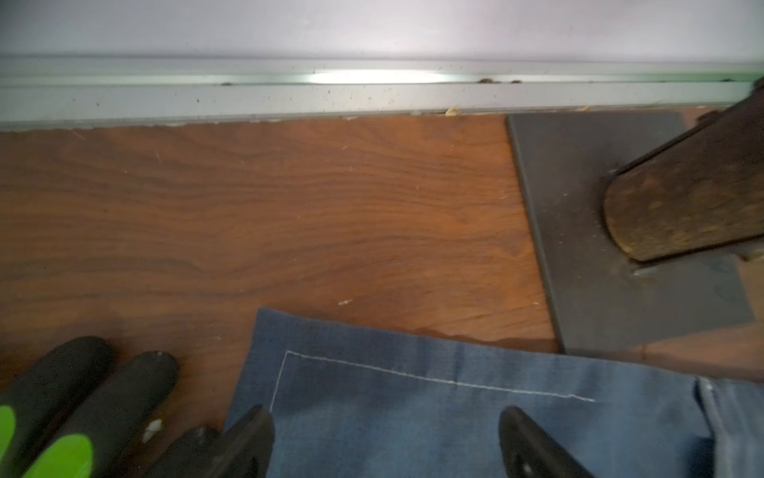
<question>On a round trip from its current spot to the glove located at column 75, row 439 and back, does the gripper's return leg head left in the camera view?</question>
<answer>No</answer>
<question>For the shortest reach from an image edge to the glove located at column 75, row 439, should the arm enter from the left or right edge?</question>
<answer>Left</answer>
